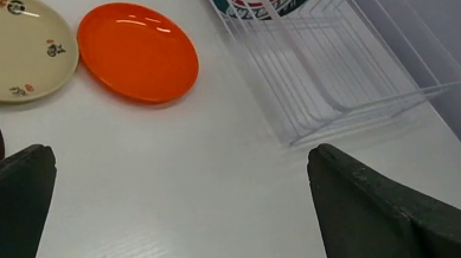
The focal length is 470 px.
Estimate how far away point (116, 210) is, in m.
0.434
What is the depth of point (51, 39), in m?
0.516
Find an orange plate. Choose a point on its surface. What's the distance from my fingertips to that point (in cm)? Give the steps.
Where the fingertips would meet: at (180, 148), depth: about 14.9 cm
Orange plate: at (136, 50), depth: about 56.7 cm
Ahead = object depth - fingertip depth = 56.7 - 14.9 = 41.8 cm
Right of the fingertips: about -7.0 cm
Down from the fingertips: about -7.4 cm
Distance = sqrt(ahead^2 + right^2 + down^2) = sqrt(41.8^2 + (-7.0)^2 + (-7.4)^2) = 43.0 cm
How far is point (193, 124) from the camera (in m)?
0.538
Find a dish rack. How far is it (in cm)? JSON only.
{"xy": [341, 64], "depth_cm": 75.2}
